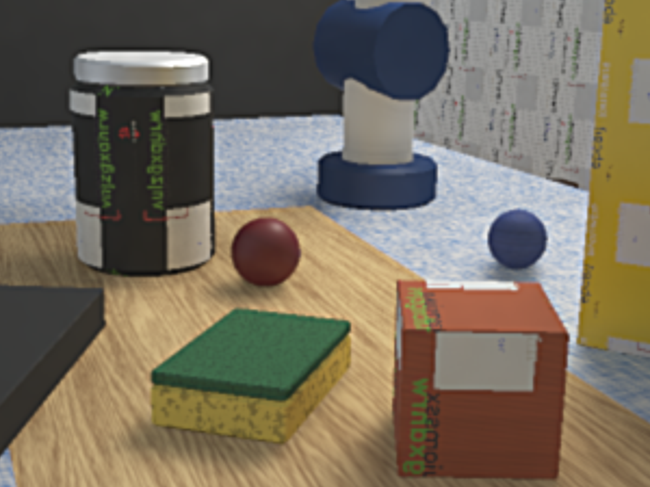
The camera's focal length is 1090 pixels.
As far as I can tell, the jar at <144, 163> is 26 inches from the camera.
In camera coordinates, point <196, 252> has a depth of 27 inches.
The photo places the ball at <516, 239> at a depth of 27 inches.
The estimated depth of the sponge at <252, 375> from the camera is 18 inches.
